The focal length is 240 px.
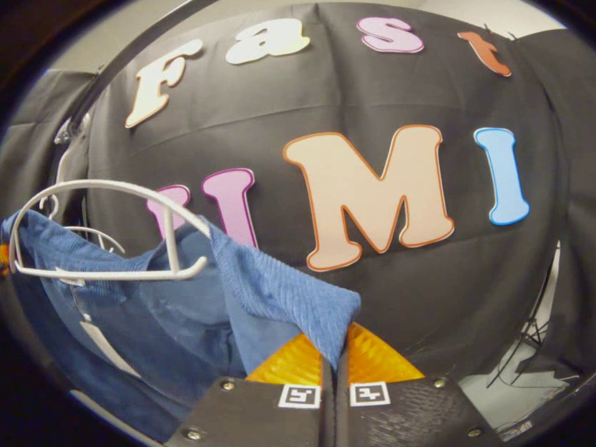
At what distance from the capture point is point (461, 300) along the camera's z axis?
0.447m

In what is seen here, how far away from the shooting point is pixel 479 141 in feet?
1.307

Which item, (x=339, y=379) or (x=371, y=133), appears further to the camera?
(x=371, y=133)

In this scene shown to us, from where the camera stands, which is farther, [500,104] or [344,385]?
[500,104]

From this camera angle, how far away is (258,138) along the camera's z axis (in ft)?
1.490

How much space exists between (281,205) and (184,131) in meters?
0.323

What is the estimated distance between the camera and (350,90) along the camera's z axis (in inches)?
16.94

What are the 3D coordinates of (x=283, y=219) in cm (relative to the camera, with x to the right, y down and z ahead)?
(-2.9, -1.0, 46.3)

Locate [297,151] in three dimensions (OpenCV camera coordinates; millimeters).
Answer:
(-5, -164, 442)

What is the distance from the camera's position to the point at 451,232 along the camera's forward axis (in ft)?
1.431

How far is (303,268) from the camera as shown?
0.469m

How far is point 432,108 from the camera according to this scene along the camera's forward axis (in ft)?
1.345

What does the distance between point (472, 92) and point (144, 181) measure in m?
0.902

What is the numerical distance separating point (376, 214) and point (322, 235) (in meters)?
0.122

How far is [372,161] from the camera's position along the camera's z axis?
438 millimetres

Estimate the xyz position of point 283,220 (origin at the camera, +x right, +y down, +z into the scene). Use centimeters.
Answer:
(-2.9, -0.7, 46.4)

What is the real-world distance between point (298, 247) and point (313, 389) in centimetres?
40.4

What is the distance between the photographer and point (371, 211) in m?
0.448

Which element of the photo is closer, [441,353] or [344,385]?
[344,385]

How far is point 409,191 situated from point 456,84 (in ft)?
1.294

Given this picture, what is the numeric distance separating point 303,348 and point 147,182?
1.887 ft
